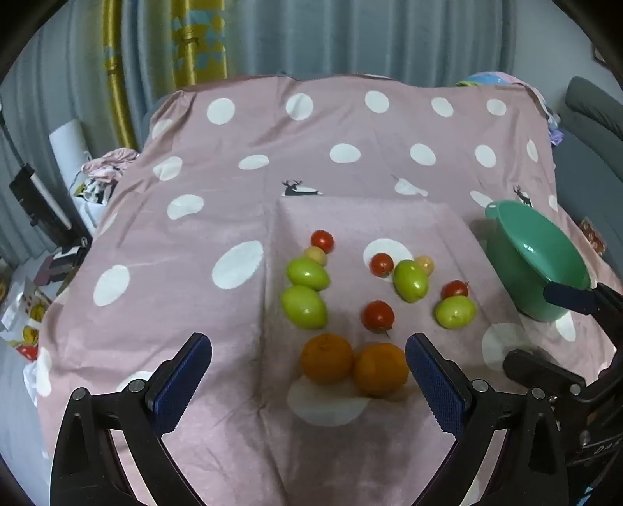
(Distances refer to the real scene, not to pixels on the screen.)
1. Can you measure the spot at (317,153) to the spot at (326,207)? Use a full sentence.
From the spot at (317,153) to the spot at (326,207) it is 24cm.
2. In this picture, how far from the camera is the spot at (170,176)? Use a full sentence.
The camera sees the spot at (170,176) at a depth of 43cm.
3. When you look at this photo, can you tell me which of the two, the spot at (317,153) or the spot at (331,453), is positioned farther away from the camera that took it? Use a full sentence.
Of the spot at (317,153) and the spot at (331,453), the one farther from the camera is the spot at (317,153).
